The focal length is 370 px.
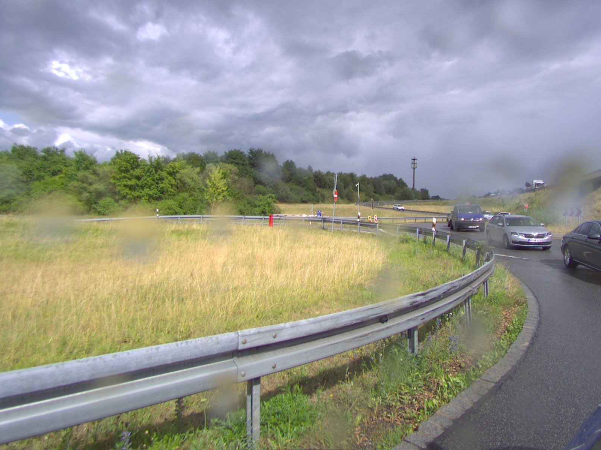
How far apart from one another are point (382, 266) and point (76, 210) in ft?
163

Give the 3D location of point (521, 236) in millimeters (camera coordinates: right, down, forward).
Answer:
(9239, 451, 15310)

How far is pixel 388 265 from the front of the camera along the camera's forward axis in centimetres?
1169

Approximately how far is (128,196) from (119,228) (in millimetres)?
23607

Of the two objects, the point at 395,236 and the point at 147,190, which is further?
the point at 147,190

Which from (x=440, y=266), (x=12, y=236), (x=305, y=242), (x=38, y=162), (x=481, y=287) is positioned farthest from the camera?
(x=38, y=162)

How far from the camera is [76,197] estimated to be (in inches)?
1921

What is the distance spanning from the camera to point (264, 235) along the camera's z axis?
23489mm

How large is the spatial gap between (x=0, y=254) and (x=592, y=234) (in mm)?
20879

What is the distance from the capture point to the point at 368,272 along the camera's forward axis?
9.78 m

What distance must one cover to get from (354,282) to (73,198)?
1969 inches

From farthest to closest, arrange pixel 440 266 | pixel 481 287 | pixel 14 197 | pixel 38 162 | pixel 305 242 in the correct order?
pixel 38 162, pixel 14 197, pixel 305 242, pixel 440 266, pixel 481 287

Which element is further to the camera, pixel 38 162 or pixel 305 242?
pixel 38 162

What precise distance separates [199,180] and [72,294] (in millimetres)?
44999

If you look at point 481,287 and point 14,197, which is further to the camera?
point 14,197

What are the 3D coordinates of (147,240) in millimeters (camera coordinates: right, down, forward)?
(-9270, 918, 22980)

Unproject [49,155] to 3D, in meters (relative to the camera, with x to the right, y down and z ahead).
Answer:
(-37.35, -9.91, 56.47)

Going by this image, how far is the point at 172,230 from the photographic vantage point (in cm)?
2755

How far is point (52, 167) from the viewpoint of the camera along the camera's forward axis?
53728 mm

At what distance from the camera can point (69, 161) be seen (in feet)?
179

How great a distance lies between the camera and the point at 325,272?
9.62 metres

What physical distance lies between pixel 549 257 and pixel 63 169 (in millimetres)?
58146

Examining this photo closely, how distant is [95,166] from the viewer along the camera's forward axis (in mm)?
51456
